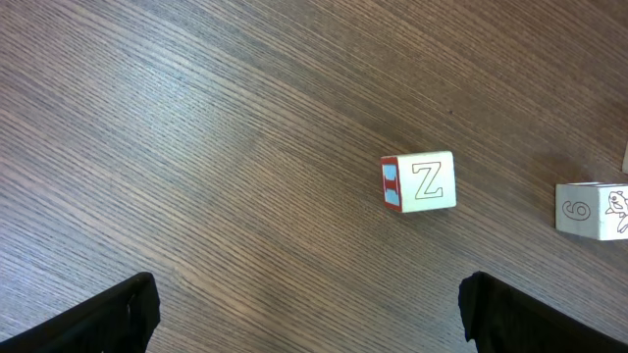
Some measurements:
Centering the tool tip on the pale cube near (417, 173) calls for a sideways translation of 0.05 metres to the right.
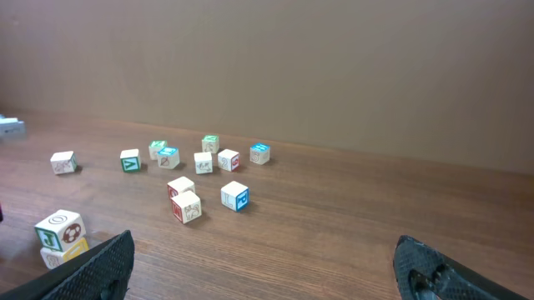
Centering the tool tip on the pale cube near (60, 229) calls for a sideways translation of 0.21 metres to the left.
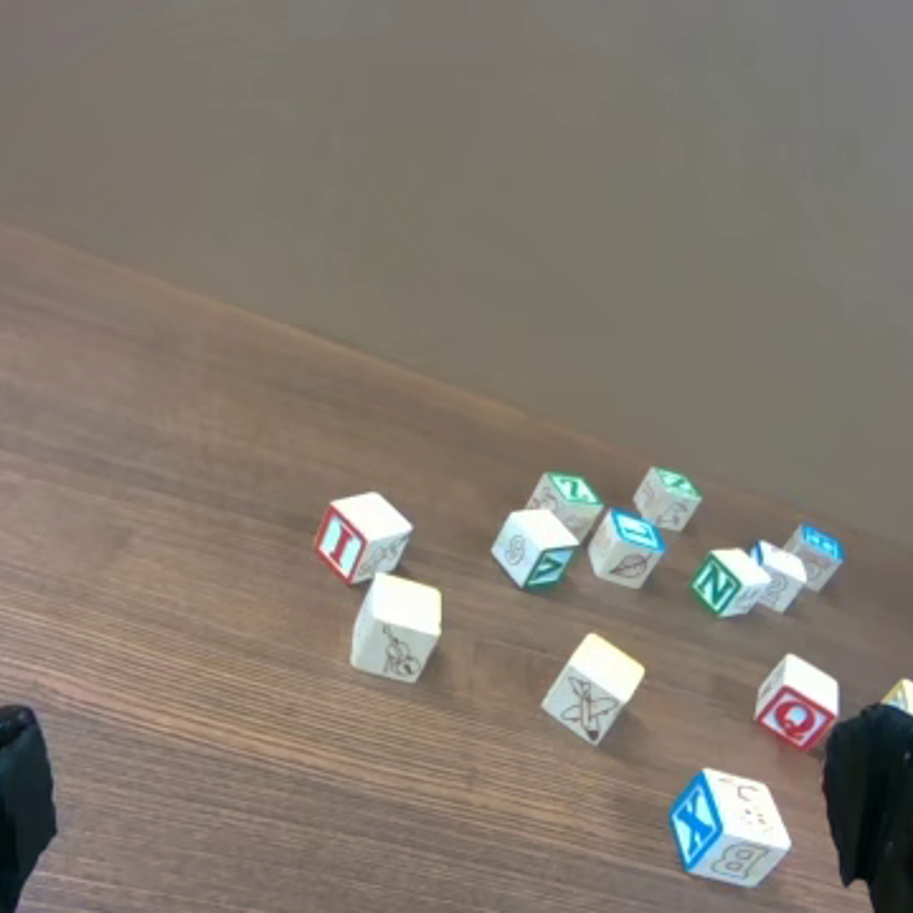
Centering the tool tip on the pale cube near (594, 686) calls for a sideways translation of 0.06 metres to the right.
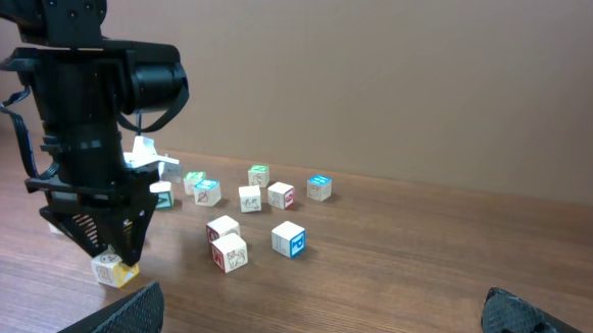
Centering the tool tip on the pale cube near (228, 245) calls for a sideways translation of 0.11 metres to the left.
